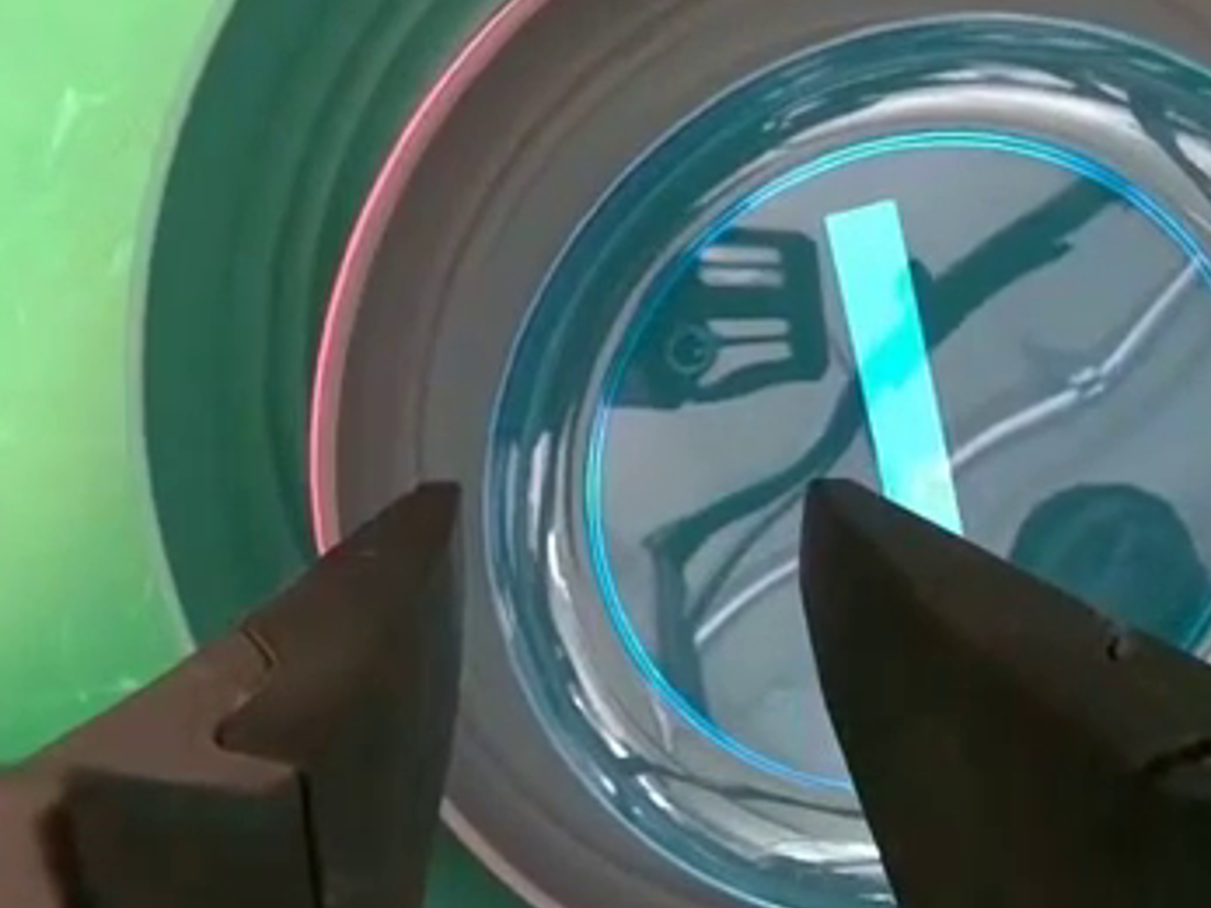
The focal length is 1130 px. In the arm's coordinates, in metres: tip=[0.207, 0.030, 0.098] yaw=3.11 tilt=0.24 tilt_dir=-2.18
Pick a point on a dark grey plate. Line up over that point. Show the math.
Dark grey plate: pixel (441, 410)
Spot straight below the gripper: (530, 410)
Offset right in the image ≈ -0.014 m
Offset up in the image ≈ 0.001 m
Image right, in the arm's axes = (cos(yaw), sin(yaw)) = (cos(3.11), sin(3.11)) = (-1.000, 0.032)
Image up, in the arm's axes = (-sin(yaw), cos(yaw)) = (-0.032, -1.000)
Move = offset right × image right + offset up × image up = -0.014 × (-1.000, 0.032) + 0.001 × (-0.032, -1.000) = (0.014, -0.001) m
Target = tip + move = (0.207, 0.030) + (0.014, -0.001) = (0.221, 0.029) m
Length of the move = √(0.014² + (-0.001)²) = 0.014 m
Lined up already (within 0.02 m)? 0.014 < 0.02, so yes
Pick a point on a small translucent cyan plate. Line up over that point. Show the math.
Small translucent cyan plate: pixel (930, 441)
Spot straight below the gripper: (530, 410)
Offset right in the image ≈ 0.065 m
Offset up in the image ≈ -0.007 m
Image right, in the arm's axes = (cos(yaw), sin(yaw)) = (cos(3.11), sin(3.11)) = (-1.000, 0.032)
Image up, in the arm's axes = (-sin(yaw), cos(yaw)) = (-0.032, -1.000)
Move = offset right × image right + offset up × image up = 0.065 × (-1.000, 0.032) + (-0.007) × (-0.032, -1.000) = (-0.065, 0.009) m
Target = tip + move = (0.207, 0.030) + (-0.065, 0.009) = (0.142, 0.039) m
Length of the move = √((-0.065)² + 0.009²) = 0.066 m
Lined up already (within 0.02 m)? 0.066 ≥ 0.02, so no
